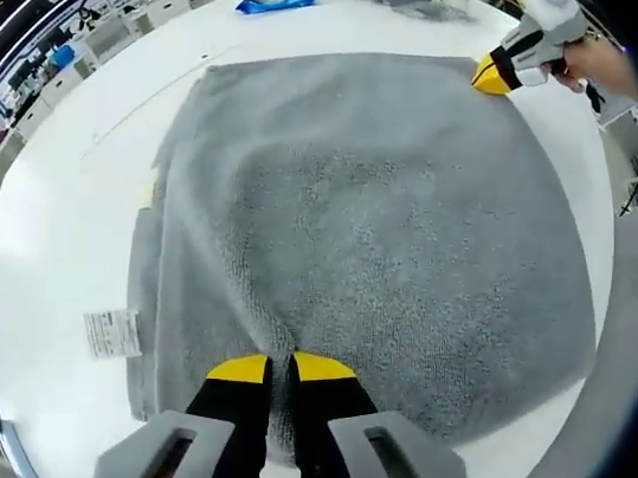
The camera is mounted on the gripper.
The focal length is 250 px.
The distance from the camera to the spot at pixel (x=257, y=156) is 5.8 inches.
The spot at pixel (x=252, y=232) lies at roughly 5.2 inches from the camera.
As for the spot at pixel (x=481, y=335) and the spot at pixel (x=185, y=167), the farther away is the spot at pixel (x=185, y=167).
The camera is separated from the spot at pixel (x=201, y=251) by 5.0 inches.
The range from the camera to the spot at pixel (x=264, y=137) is 6.1 inches.
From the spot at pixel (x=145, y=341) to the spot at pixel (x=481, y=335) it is 7.4 inches.
